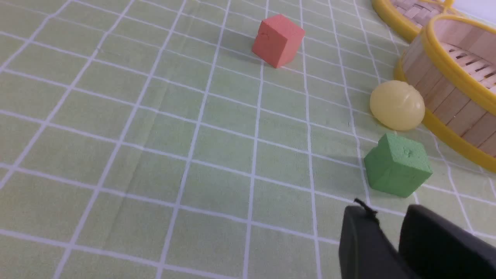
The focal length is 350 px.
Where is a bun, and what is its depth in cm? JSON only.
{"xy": [397, 105], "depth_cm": 33.5}
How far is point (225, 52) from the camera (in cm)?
34.9
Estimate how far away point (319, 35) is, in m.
0.444
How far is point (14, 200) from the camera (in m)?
0.188
